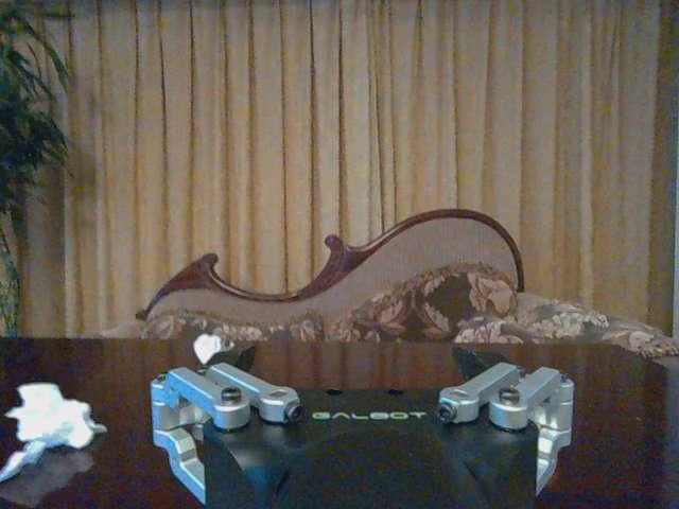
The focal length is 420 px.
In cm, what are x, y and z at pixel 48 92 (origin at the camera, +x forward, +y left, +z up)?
(199.5, 139.3, 80.0)

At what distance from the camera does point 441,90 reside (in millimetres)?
2293

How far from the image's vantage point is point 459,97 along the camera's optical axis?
7.505 ft

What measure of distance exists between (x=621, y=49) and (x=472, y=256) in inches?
61.62

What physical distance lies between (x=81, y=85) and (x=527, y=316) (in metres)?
2.666

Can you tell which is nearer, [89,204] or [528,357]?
[528,357]

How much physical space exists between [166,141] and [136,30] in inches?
26.17

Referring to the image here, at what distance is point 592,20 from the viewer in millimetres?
2223

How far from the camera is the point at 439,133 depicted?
2304 millimetres

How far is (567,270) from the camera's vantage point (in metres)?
2.311

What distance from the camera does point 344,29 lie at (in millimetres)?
2275

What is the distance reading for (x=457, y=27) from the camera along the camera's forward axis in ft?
7.464

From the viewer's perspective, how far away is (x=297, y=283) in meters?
2.384

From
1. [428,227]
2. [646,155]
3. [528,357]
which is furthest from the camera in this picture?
[646,155]

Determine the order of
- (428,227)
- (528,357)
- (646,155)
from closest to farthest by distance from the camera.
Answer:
(528,357) → (428,227) → (646,155)

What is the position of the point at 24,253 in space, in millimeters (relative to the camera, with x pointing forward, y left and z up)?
(2476, 1869, 20)

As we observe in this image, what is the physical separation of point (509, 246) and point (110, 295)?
7.266 feet

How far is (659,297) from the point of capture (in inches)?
88.20

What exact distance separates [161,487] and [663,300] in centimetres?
272.8

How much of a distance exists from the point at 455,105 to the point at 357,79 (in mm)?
564

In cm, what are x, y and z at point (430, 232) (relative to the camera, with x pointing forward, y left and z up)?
(177.4, -40.5, 10.5)

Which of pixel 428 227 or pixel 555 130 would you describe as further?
pixel 555 130
